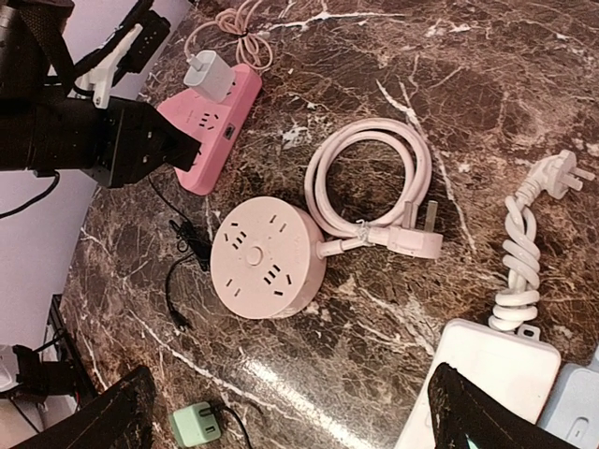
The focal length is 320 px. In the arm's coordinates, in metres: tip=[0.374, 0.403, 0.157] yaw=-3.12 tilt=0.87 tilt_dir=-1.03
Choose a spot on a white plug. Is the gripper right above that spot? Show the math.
White plug: at (211, 77)
Where the gripper would land: (393, 345)
Offset right in the picture ≈ -0.137 m
Offset up in the picture ≈ 0.246 m
Picture right, in the arm's axes = (cos(yaw), sin(yaw)) = (cos(-3.12), sin(-3.12)) = (-1.000, -0.022)
Picture up, in the arm's axes = (-sin(yaw), cos(yaw)) = (0.022, -1.000)
Move = offset right × picture right + offset up × picture up = -0.137 × (-1.000, -0.022) + 0.246 × (0.022, -1.000) = (0.142, -0.243) m
Target = tip + move = (0.374, 0.403) + (0.142, -0.243) = (0.516, 0.160) m
Length of the move = √(0.142² + (-0.243)²) = 0.281 m
Lined up (within 0.02 m)? 0.281 ≥ 0.02, so no
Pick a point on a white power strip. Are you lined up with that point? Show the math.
White power strip: at (515, 369)
Where the gripper would land: (393, 345)
Offset right in the picture ≈ 0.083 m
Offset up in the picture ≈ -0.017 m
Picture right, in the arm's axes = (cos(yaw), sin(yaw)) = (cos(-3.12), sin(-3.12)) = (-1.000, -0.022)
Picture up, in the arm's axes = (-sin(yaw), cos(yaw)) = (0.022, -1.000)
Move = offset right × picture right + offset up × picture up = 0.083 × (-1.000, -0.022) + (-0.017) × (0.022, -1.000) = (-0.083, 0.015) m
Target = tip + move = (0.374, 0.403) + (-0.083, 0.015) = (0.291, 0.418) m
Length of the move = √((-0.083)² + 0.015²) = 0.084 m
Lined up (within 0.02 m)? 0.084 ≥ 0.02, so no
